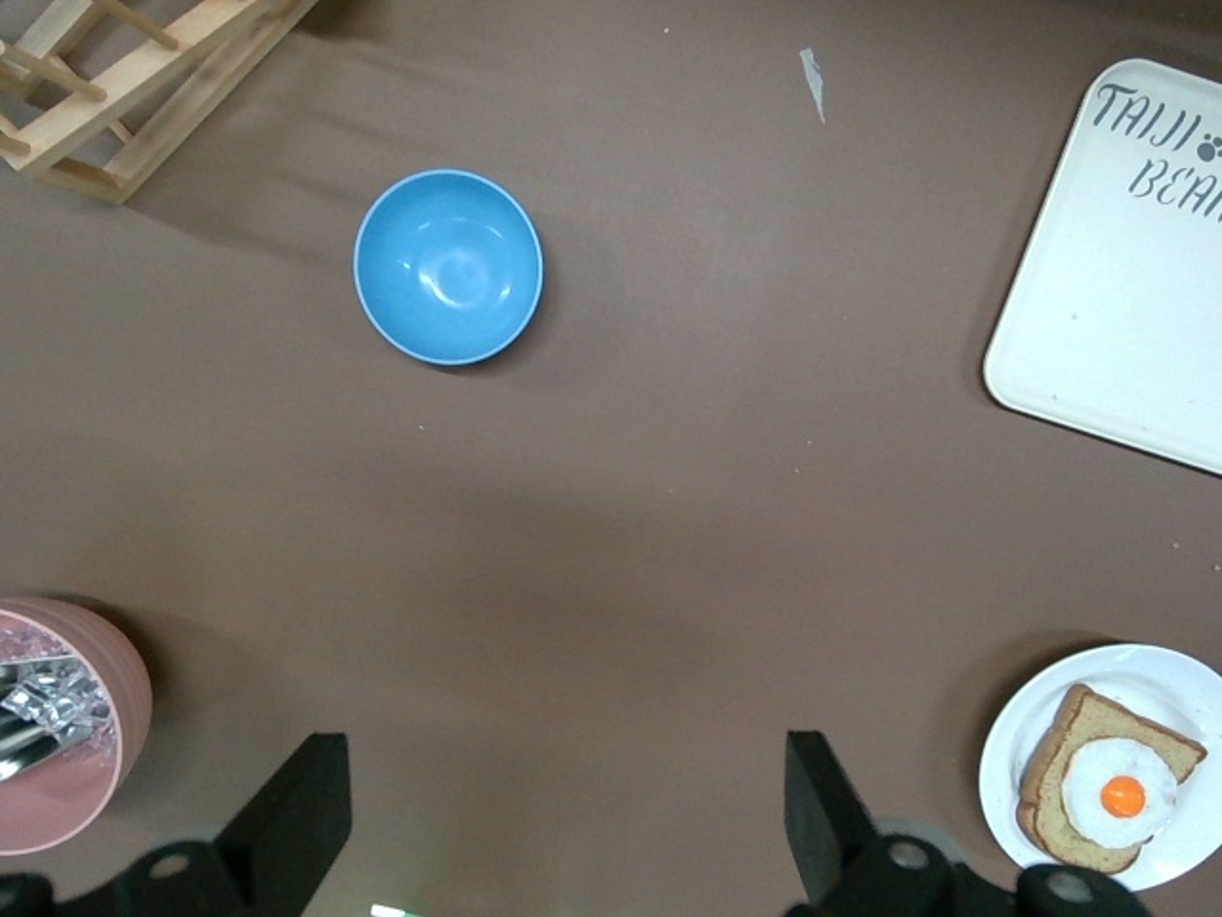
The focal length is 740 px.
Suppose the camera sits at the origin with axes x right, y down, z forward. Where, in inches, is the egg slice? 15.6, 10.1, 22.9
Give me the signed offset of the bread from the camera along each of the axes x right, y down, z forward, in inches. 14.4, 7.7, 22.6
